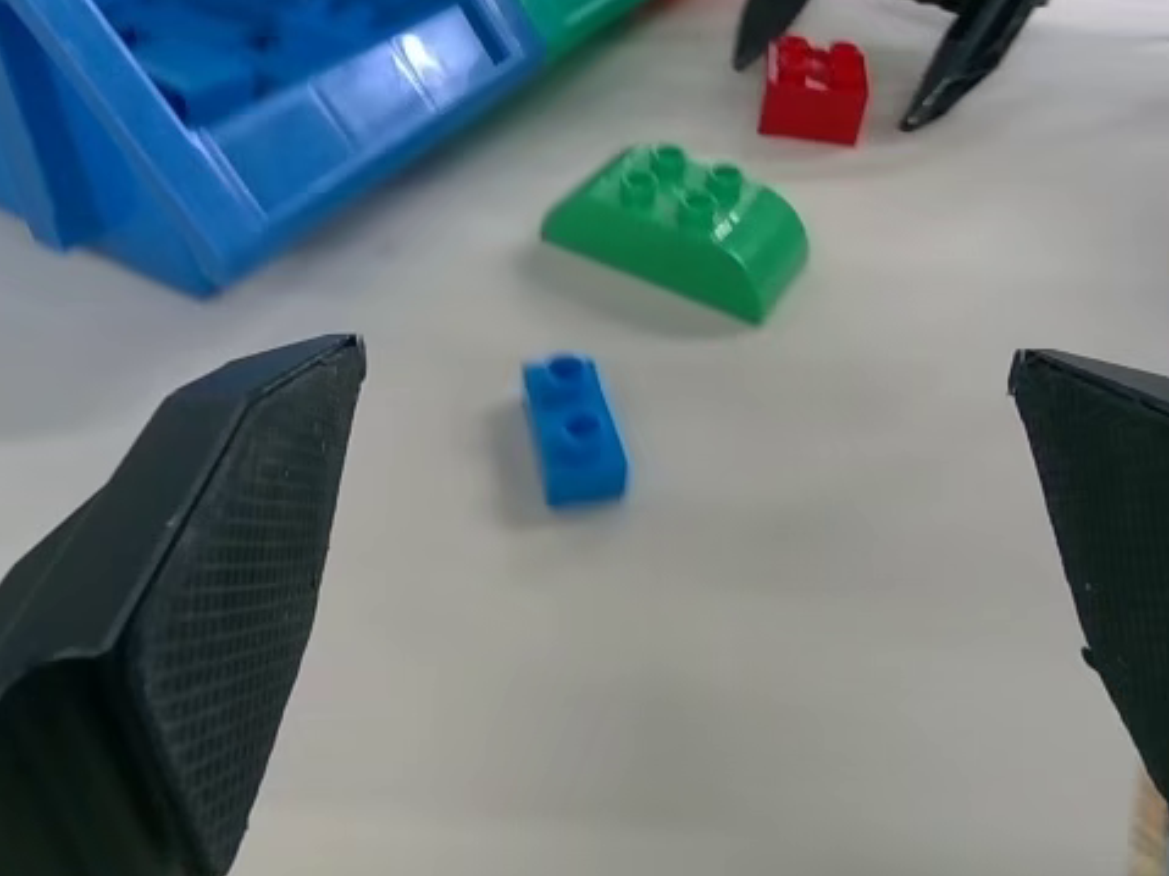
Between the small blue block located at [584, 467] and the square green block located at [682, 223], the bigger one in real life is the square green block.
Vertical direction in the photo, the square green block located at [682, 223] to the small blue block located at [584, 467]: down.
